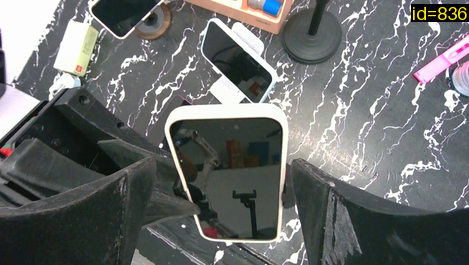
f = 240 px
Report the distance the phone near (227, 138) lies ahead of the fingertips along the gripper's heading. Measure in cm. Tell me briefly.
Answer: Around 1.1 cm to go.
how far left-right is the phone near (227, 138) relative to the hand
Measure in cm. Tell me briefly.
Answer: Roughly 0.3 cm right.
